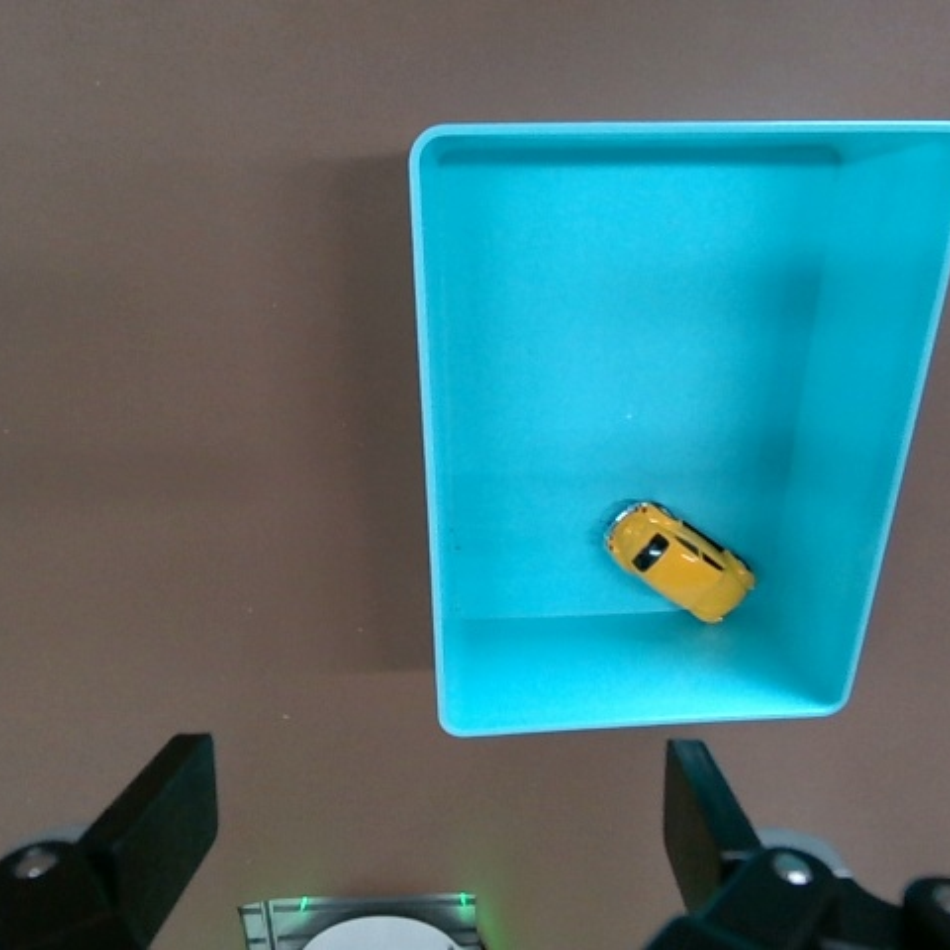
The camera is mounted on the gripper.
In which lateral direction, left or right, does the yellow beetle car sit relative to the gripper?
1: left
2: right
2
In which lateral direction, left or right, does the turquoise bin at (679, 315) sit relative to the gripper?
1: left
2: right
2
What's the z-distance of the turquoise bin from the camera?
1: 44.6 centimeters
2: 73.3 centimeters
1
